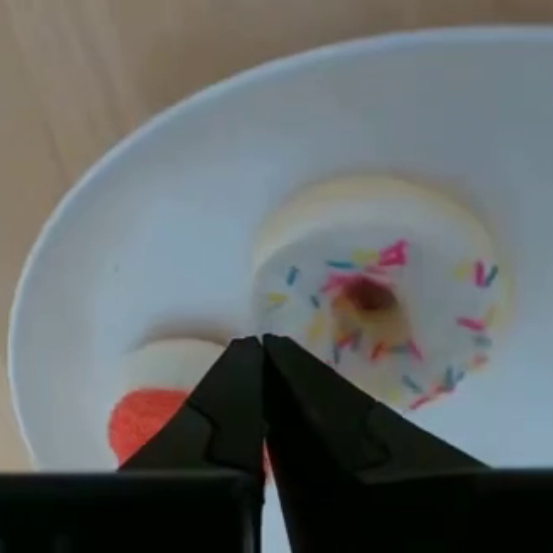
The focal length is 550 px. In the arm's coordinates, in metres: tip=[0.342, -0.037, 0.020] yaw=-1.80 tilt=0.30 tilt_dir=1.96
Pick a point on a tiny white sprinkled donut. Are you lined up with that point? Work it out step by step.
Tiny white sprinkled donut: at (386, 290)
Where the gripper would land: (268, 296)
Error right in the image ≈ 0.026 m
Error up in the image ≈ 0.005 m
Image right, in the arm's axes = (cos(yaw), sin(yaw)) = (cos(-1.80), sin(-1.80)) = (-0.227, -0.974)
Image up, in the arm's axes = (-sin(yaw), cos(yaw)) = (0.974, -0.227)
Move = error right × image right + error up × image up = 0.026 × (-0.227, -0.974) + 0.005 × (0.974, -0.227) = (-0.001, -0.026) m
Target = tip + move = (0.342, -0.037) + (-0.001, -0.026) = (0.341, -0.063) m
Distance to move = √((-0.001)² + (-0.026)²) = 0.026 m
Lined up (within 0.02 m)? 0.026 ≥ 0.02, so no
